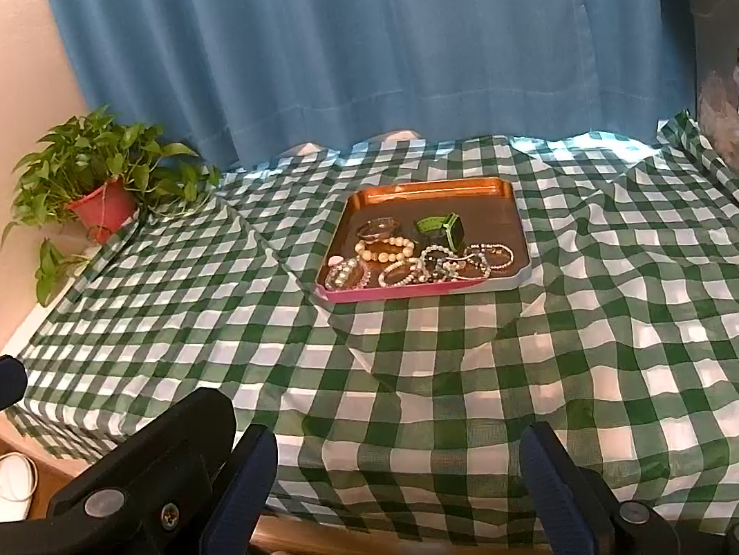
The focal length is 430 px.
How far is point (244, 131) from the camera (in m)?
0.775
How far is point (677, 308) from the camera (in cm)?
37.7
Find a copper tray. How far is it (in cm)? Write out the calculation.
Location: (482, 201)
Edges: (329, 247), (522, 230)
Apparent size = √((522 - 329)² + (247 - 230)²) = 194 px
Real size ≈ 25.6 cm
Distance = focal length × real size / apparent size = 430 × 25.6 / 194 = 56.7 cm
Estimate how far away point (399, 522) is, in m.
0.391
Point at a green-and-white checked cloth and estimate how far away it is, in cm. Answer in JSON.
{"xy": [694, 360], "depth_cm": 32.7}
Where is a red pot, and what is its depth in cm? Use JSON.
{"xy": [102, 210], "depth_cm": 67.8}
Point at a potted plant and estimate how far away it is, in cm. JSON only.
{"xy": [98, 169], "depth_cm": 66.3}
